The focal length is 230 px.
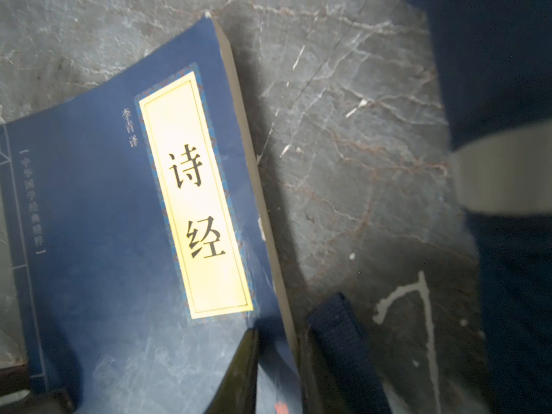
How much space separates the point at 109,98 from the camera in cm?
10.8

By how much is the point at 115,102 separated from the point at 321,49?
0.308 feet

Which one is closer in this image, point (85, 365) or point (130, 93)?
point (130, 93)

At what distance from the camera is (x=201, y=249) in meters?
0.102

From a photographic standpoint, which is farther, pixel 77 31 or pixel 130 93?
pixel 77 31

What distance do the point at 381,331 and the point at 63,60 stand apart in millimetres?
203

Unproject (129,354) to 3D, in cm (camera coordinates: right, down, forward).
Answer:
(-7.3, 7.0, 11.9)

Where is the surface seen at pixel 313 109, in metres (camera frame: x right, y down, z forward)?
(0.015, -0.037, 0.093)

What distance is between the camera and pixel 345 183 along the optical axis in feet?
0.300

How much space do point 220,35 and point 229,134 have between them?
0.037 meters

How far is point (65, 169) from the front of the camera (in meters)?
0.120

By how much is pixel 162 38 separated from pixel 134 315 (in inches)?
4.96

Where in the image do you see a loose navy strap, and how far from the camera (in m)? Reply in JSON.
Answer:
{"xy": [336, 341], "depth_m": 0.089}

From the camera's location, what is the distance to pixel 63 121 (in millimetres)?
118

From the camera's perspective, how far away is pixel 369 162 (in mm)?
88

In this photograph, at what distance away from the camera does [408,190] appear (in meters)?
0.085

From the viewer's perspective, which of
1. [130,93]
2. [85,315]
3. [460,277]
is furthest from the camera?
[85,315]

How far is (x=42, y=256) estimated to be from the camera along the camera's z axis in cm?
13.0
